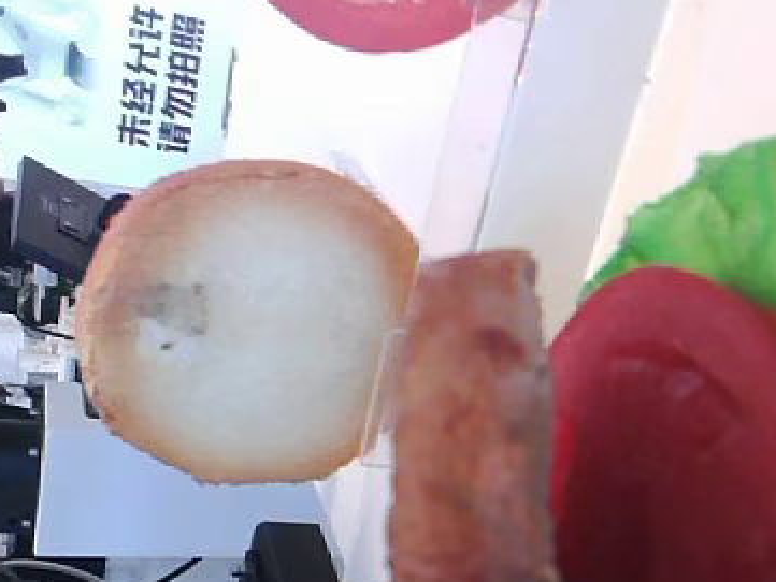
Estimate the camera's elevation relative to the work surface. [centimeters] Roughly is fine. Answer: It's 11 cm up.
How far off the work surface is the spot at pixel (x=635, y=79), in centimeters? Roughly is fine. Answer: It's 0 cm up.
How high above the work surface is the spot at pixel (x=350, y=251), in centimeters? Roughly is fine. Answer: It's 3 cm up.
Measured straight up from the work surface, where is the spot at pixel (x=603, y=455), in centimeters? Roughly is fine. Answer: It's 3 cm up.
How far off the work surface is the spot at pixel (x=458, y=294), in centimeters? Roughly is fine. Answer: Its height is 7 cm.
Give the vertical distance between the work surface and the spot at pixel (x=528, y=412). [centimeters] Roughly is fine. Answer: Its height is 7 cm.
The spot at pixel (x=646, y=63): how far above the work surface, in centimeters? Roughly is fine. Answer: It's 0 cm up.
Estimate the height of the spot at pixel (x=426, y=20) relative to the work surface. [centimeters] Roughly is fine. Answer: It's 3 cm up.
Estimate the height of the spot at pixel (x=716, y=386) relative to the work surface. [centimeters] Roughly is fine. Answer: It's 3 cm up.
